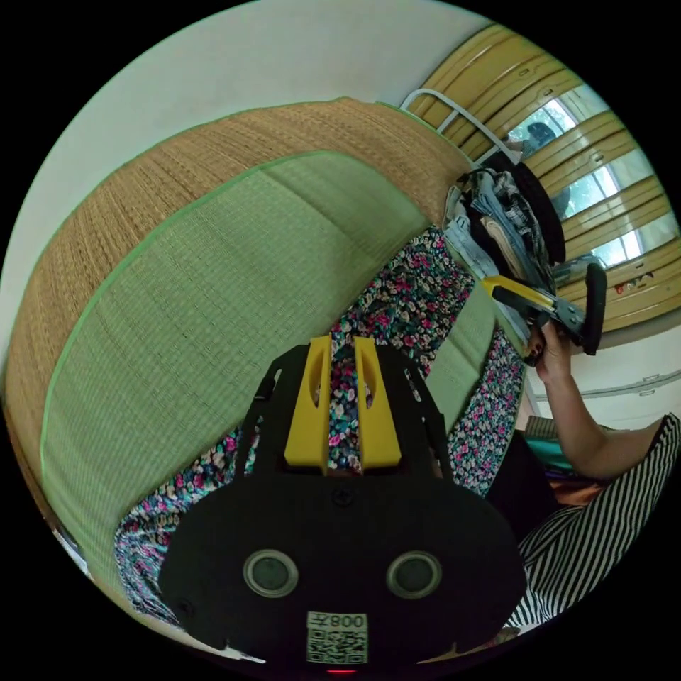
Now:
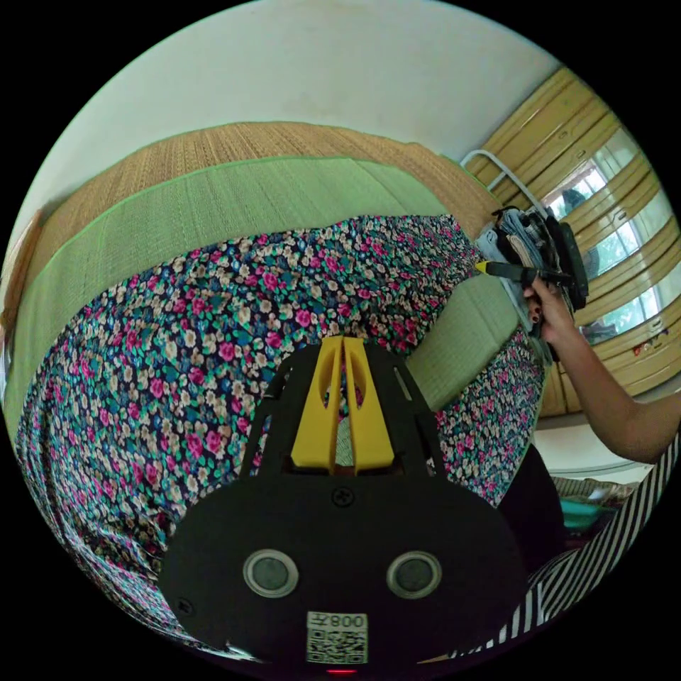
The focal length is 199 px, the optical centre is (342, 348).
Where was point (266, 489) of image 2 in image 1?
on the gripper
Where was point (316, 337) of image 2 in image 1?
hidden
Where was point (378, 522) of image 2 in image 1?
on the gripper
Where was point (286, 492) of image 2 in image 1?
on the gripper
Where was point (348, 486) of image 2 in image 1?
on the gripper
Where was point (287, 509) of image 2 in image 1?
on the gripper
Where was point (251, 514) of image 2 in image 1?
on the gripper
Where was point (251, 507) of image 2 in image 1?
on the gripper
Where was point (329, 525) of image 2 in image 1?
on the gripper
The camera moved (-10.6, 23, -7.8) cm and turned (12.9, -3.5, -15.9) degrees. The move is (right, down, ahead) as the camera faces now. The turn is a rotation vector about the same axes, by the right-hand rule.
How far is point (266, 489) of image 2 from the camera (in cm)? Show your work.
Match in image 1: it moves with the camera, so can't triangulate
Estimated depth: about 4.7 cm
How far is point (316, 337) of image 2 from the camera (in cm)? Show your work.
Match in image 1: hidden, so can't triangulate
Estimated depth: about 27.9 cm
